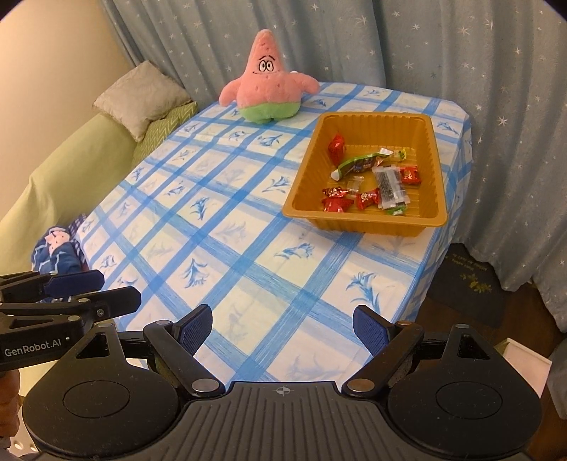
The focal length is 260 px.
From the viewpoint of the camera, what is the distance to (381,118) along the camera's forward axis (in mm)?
438

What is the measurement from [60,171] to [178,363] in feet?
5.211

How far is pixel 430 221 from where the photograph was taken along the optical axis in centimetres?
28.0

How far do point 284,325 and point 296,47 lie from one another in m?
0.924

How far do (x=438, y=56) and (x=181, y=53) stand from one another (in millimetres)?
1220

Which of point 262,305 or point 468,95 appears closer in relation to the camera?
point 262,305

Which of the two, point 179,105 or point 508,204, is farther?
point 179,105

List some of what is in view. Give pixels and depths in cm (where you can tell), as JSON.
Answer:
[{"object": "tray", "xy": [361, 222], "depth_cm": 31.4}, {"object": "long clear packet", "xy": [390, 186]}]

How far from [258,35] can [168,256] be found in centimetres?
54.8

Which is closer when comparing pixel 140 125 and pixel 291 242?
pixel 291 242

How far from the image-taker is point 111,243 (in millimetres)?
533

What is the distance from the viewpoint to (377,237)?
36.6cm

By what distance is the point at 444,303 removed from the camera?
974 mm

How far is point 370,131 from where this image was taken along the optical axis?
463 millimetres

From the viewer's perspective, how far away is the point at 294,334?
0.314 meters

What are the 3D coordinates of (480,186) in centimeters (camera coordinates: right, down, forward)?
(72.7, -21.4, 75.7)

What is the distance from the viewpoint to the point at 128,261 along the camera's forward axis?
0.480m

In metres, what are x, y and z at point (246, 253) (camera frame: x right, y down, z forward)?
(-0.055, 0.013, 0.411)
